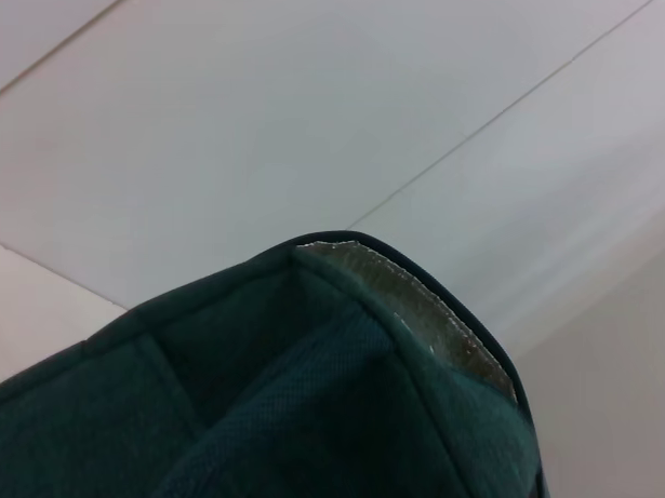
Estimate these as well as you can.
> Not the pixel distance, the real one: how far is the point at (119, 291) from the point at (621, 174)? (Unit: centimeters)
The distance is about 76.7 cm.
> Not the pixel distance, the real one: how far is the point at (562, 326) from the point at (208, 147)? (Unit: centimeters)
The distance is about 131.4 cm.
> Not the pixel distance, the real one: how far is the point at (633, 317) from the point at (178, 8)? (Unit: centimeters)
The distance is about 147.5 cm.
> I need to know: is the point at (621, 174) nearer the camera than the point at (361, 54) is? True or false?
False.
